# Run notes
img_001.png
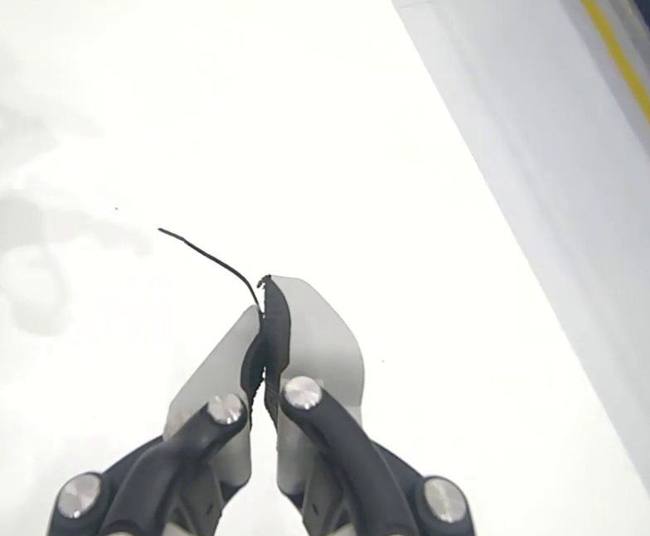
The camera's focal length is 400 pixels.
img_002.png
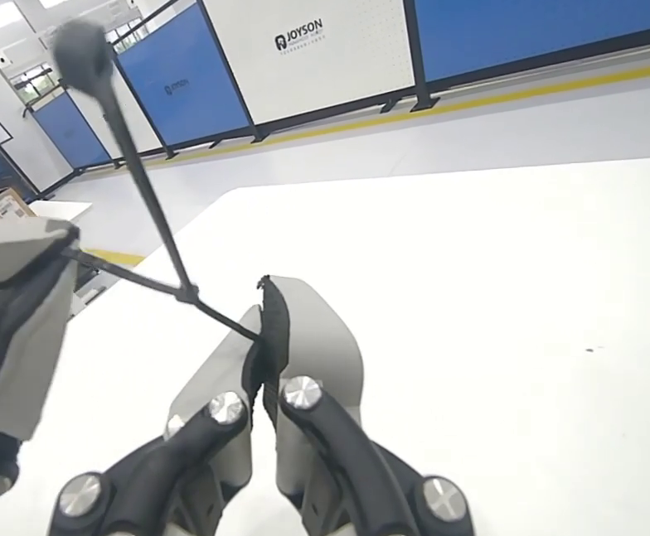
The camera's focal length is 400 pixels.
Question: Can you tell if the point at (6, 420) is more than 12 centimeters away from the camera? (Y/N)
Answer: N

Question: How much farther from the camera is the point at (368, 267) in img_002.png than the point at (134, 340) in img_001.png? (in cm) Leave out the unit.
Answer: 10.0

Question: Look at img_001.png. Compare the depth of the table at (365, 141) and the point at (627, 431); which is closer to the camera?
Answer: table at (365, 141)

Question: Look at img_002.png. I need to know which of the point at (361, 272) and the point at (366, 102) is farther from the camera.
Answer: point at (366, 102)

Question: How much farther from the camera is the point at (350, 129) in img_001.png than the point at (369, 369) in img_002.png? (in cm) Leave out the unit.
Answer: 14.4

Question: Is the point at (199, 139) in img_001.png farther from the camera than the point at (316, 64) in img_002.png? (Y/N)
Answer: N

